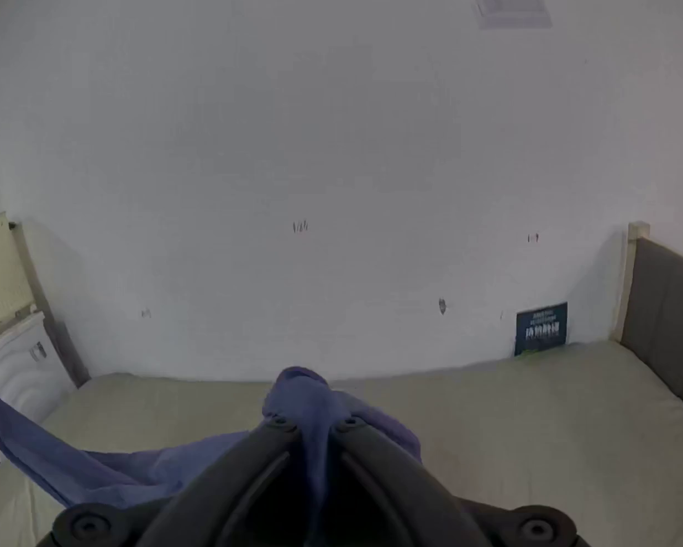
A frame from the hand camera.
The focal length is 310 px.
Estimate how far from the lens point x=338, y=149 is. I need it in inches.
approx. 28.2 in

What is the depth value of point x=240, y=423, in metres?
approx. 0.769 m

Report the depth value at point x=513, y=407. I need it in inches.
approx. 25.0 in

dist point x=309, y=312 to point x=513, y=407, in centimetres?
approx. 59.3 cm

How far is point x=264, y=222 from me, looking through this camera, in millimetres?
approx. 798 mm

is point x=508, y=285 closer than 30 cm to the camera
no

